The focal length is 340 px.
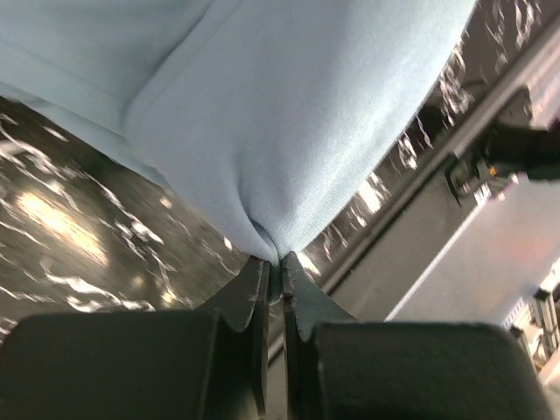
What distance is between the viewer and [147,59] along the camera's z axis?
0.241 metres

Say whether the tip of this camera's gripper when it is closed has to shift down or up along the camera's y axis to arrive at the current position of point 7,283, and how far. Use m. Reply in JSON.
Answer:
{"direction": "down", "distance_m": 0.034}

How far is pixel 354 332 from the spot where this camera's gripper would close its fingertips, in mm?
111

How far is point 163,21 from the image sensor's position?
0.782 feet

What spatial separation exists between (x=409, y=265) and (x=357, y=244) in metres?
0.117

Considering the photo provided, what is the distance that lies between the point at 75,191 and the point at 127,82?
0.093 metres

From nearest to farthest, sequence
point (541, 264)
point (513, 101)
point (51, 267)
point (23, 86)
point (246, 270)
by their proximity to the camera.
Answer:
point (246, 270)
point (23, 86)
point (51, 267)
point (513, 101)
point (541, 264)

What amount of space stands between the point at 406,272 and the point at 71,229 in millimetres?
425

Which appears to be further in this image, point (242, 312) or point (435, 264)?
point (435, 264)

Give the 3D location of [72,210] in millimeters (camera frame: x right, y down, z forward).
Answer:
(-164, -2, 264)

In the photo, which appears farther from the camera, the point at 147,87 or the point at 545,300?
the point at 545,300

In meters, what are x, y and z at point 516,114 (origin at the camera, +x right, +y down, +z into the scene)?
(0.363, -0.153, 0.521)

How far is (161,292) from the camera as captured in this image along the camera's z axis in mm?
321

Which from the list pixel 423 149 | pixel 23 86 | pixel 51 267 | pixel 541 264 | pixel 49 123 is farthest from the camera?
pixel 541 264

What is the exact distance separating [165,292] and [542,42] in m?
0.645

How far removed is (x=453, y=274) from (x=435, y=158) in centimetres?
21.7

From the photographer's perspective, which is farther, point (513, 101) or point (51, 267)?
point (513, 101)

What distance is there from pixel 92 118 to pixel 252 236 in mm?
181

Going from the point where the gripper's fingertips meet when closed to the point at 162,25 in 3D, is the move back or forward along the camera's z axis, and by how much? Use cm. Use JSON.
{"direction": "forward", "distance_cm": 8.9}

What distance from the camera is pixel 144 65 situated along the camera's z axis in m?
0.241

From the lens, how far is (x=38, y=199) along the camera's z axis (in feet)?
0.824

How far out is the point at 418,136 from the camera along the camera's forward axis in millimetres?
437

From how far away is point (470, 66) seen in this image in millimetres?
451

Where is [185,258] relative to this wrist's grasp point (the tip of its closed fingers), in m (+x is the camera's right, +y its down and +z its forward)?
(-0.088, 0.024, 0.174)

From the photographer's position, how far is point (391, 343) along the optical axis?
1.32 inches

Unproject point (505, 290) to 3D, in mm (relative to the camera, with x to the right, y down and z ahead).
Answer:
(457, 157, 689)

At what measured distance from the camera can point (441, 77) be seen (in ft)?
1.408
